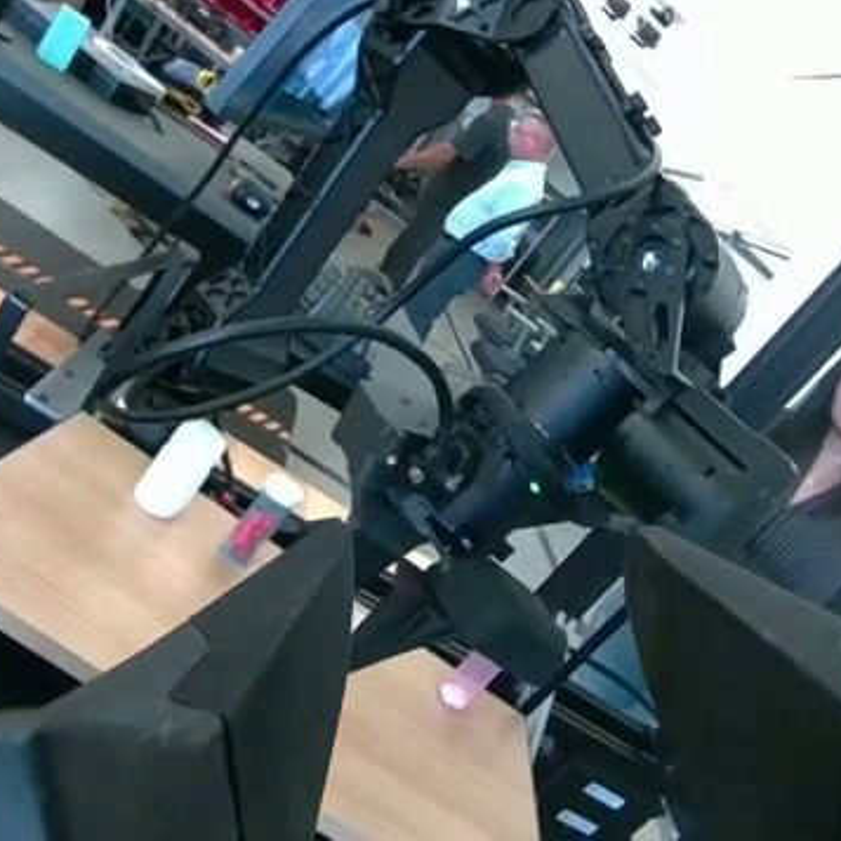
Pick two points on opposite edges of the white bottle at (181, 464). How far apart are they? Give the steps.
True size ≈ 6.8 cm
Opposite edges: (150, 511), (210, 424)
Size in pixels = √((210 − 150)² + (511 − 424)²) = 106 px
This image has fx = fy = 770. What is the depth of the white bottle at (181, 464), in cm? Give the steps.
Depth = focal length × true size ÷ size in pixels = 770 × 6.8 ÷ 106 = 49.4 cm
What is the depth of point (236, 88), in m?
0.742
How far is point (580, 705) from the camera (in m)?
0.727
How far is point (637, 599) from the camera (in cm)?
9.9
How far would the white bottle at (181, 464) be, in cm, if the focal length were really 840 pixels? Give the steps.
Depth = focal length × true size ÷ size in pixels = 840 × 6.8 ÷ 106 = 53.9 cm
